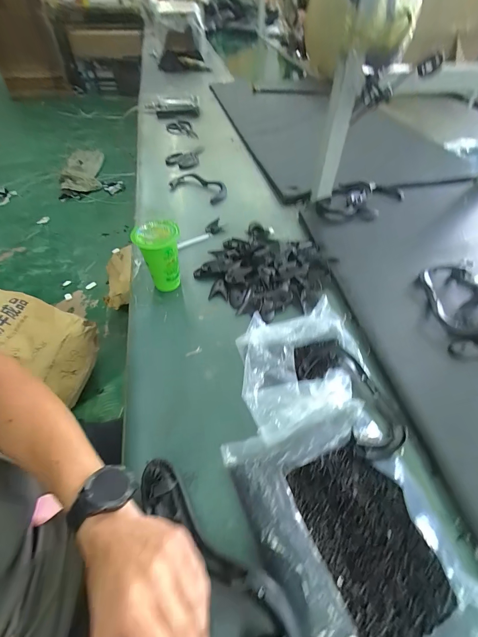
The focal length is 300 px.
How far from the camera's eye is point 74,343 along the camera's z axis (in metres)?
1.055

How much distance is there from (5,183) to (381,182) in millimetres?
2431

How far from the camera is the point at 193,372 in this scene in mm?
528

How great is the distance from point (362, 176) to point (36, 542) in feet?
3.384

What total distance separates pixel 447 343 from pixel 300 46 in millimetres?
2507

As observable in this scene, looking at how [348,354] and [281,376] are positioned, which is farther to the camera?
[348,354]

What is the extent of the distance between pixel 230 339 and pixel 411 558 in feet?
1.259

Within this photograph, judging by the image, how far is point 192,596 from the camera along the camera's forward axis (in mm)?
254

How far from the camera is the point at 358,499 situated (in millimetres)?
382

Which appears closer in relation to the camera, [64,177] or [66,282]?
[66,282]

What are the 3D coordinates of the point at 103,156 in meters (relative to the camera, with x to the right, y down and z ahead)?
(-1.062, -1.273, 2.317)

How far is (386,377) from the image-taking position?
515mm

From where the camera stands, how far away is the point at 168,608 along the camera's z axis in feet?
0.777

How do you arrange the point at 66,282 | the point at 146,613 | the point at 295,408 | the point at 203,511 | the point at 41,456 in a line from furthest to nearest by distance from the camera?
the point at 66,282, the point at 295,408, the point at 203,511, the point at 41,456, the point at 146,613

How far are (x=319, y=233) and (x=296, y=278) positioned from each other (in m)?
0.175

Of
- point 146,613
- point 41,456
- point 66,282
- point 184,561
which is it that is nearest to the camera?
point 146,613

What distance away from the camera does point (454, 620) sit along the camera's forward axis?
0.935 ft

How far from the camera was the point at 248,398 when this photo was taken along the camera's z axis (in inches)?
17.74

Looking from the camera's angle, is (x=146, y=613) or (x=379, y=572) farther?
(x=379, y=572)

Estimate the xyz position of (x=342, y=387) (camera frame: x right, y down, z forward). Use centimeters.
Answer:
(16.0, 10.7, 45.7)

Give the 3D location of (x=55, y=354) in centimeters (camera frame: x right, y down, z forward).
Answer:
(-64.2, 12.4, 103.3)

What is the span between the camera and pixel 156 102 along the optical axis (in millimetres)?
1224

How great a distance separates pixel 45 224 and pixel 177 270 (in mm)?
1690
